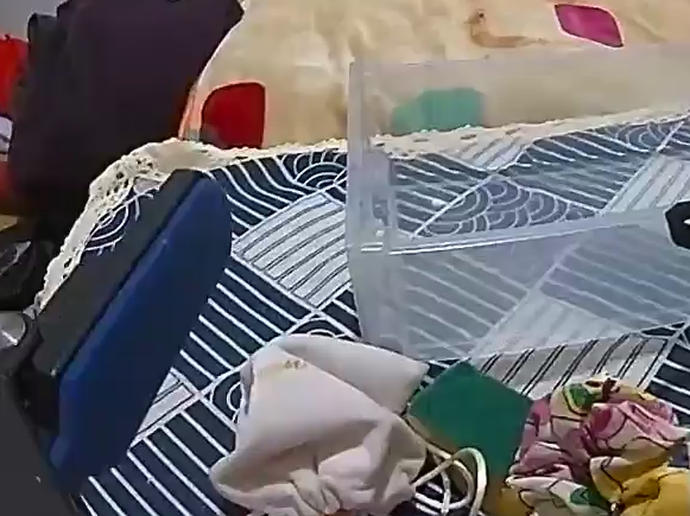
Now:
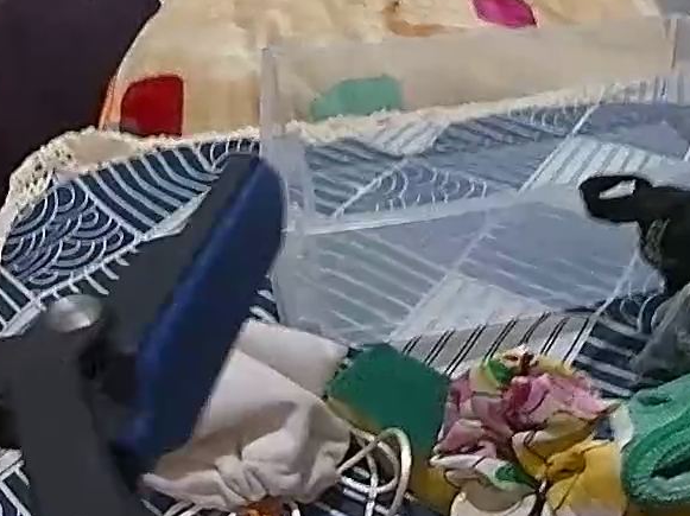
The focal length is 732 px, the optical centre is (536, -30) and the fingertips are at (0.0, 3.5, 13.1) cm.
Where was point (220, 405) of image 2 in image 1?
[295, 421]
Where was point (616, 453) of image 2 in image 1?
out of view
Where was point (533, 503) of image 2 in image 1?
out of view
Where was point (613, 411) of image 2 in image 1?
out of view
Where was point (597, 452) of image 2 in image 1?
[673, 479]
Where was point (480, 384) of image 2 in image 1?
[560, 408]
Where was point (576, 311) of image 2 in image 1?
[655, 333]
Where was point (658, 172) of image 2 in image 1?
out of view
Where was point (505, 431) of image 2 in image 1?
[582, 455]
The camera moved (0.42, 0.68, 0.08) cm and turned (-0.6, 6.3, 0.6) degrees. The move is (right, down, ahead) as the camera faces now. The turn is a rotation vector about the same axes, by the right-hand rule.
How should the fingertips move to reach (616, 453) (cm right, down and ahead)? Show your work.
In image 1: out of view, so can't triangulate
Depth by eye ≈ 15.4 cm
Right of the camera ≈ 2.0 cm
Down from the camera ≈ 12.2 cm
Offset = (right, down, depth) - fingertips = (2.0, 12.2, 15.4) - (0.0, 3.5, 13.1) = (2.0, 8.7, 2.3) cm
Between the fingers? no
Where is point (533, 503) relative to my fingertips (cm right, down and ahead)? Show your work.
In image 1: out of view, so can't triangulate
Depth by eye ≈ 16.6 cm
Right of the camera ≈ -0.1 cm
Down from the camera ≈ 15.1 cm
Offset = (right, down, depth) - fingertips = (-0.1, 15.1, 16.6) - (0.0, 3.5, 13.1) = (-0.1, 11.6, 3.5) cm
Between the fingers? no
